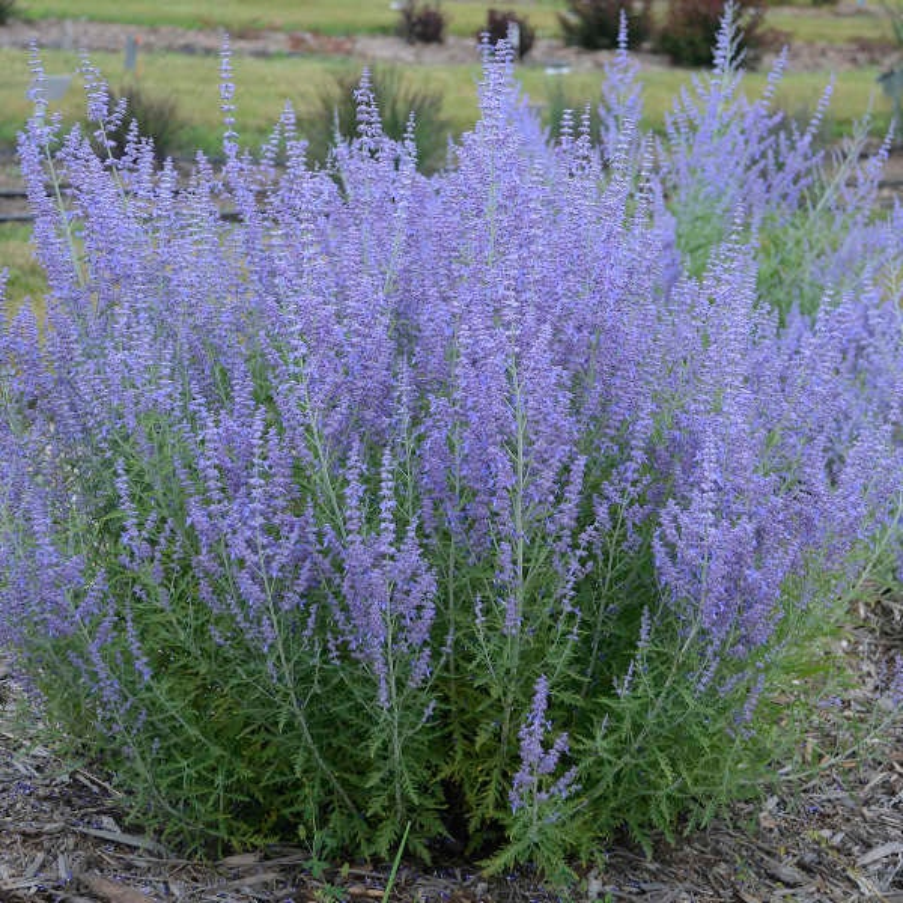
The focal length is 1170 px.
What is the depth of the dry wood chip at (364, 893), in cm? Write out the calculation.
Edge pixels: (346, 894), (383, 894)
Physical span ≈ 10.1 cm
Span in pixels = 383 - 346 = 37 px
Distance from the camera = focal length * physical span / span in pixels = 1170 * 10.1 / 37 = 319.4 cm
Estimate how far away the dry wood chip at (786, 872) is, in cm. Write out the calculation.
Edge pixels: (762, 863), (803, 882)
Physical span ≈ 13.6 cm
Span in pixels = sqrt((803 - 762)^2 + (882 - 863)^2) = 45 px
Distance from the camera = focal length * physical span / span in pixels = 1170 * 13.6 / 45 = 353.6 cm
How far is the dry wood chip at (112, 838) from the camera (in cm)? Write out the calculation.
Edge pixels: (70, 826), (164, 851)
Physical span ≈ 28.3 cm
Span in pixels = sqrt((164 - 70)^2 + (851 - 826)^2) = 97 px
Distance from the camera = focal length * physical span / span in pixels = 1170 * 28.3 / 97 = 341.4 cm
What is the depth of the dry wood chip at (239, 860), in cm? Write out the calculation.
Edge pixels: (218, 864), (260, 858)
Physical span ≈ 11.8 cm
Span in pixels = sqrt((260 - 218)^2 + (864 - 858)^2) = 42 px
Distance from the camera = focal length * physical span / span in pixels = 1170 * 11.8 / 42 = 328.7 cm
